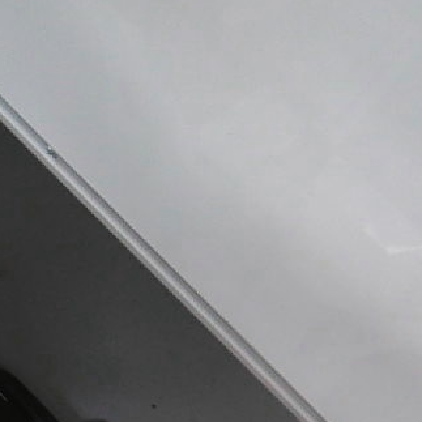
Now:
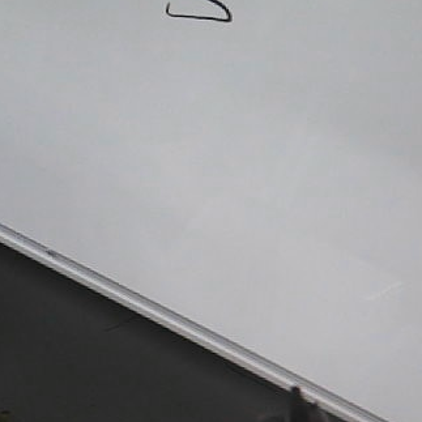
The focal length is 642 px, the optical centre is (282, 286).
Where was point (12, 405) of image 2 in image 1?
out of view
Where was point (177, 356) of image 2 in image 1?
hidden
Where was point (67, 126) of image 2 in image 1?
[105, 18]
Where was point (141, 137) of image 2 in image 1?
[194, 69]
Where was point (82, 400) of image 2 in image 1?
[70, 260]
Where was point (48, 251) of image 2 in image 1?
[51, 153]
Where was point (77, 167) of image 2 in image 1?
[106, 73]
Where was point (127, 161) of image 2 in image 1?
[168, 90]
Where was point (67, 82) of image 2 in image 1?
out of view
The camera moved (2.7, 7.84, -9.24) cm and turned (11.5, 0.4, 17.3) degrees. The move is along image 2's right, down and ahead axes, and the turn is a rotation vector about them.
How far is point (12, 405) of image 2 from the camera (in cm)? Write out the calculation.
In image 1: out of view, so can't triangulate
Depth by eye ~ 120.5 cm
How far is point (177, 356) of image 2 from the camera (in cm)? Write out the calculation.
In image 1: hidden, so can't triangulate
Depth by eye ~ 123.0 cm
